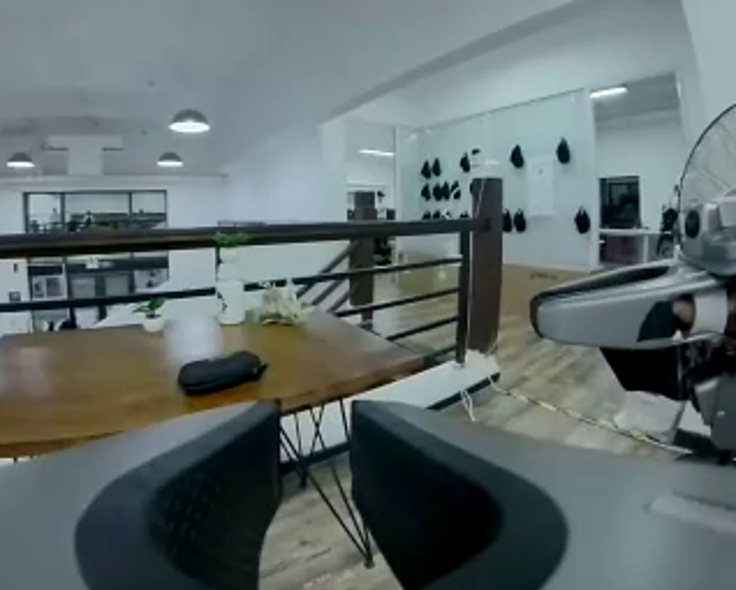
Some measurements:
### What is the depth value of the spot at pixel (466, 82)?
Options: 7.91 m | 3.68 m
3.68 m

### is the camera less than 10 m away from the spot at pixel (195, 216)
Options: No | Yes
Yes

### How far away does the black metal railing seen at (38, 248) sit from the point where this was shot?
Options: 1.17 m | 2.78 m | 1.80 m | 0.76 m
0.76 m

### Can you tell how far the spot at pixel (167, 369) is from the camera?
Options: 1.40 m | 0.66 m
0.66 m

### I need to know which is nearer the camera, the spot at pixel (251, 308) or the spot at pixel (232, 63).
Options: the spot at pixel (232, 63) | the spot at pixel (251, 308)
the spot at pixel (251, 308)

